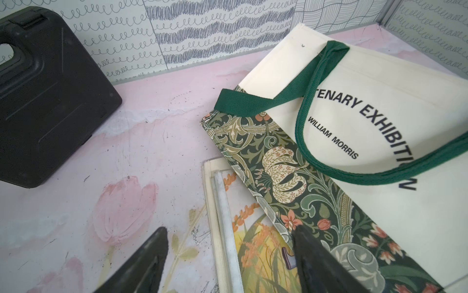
1. Distance from the jaw tips to the ribbed black hard case @ [45, 101] along the approach axis?
Roughly 21.1 cm
2. Compute the x-y correction (gripper frame, no approach) needed to point the gripper at the ribbed black hard case @ [45, 101].
Left: 30.9 cm, then up: 2.1 cm
